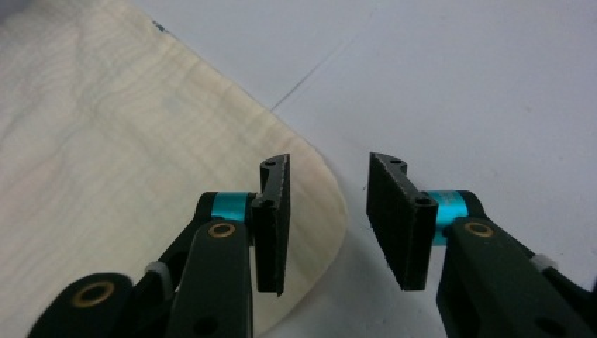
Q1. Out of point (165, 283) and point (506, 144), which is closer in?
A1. point (165, 283)

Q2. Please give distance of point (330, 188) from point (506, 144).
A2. ~2.8 inches

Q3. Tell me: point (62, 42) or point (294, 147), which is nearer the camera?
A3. point (294, 147)

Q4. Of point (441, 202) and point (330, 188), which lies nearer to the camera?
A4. point (441, 202)

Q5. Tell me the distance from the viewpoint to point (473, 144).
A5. ~4.9 inches

